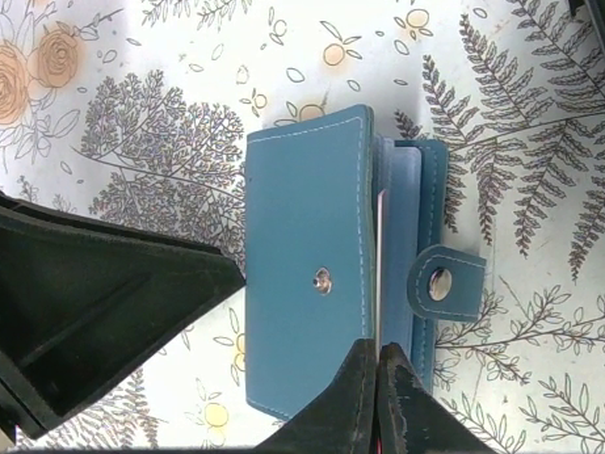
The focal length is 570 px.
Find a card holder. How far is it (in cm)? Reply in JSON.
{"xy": [324, 165], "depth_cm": 17.0}
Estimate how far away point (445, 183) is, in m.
0.20
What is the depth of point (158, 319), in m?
0.20
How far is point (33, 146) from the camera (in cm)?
27.6
